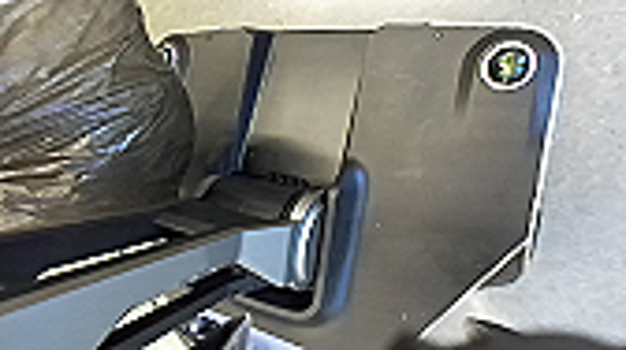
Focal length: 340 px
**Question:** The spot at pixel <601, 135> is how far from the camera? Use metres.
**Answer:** 0.563 m

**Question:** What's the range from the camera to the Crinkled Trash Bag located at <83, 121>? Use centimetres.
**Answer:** 30.3 cm

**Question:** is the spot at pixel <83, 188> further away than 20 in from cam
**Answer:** no

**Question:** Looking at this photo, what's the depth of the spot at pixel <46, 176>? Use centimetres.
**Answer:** 30.3 cm

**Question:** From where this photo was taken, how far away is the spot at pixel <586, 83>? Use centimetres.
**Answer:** 56.9 cm

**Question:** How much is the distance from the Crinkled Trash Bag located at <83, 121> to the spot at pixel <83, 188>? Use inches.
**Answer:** 2.5 in

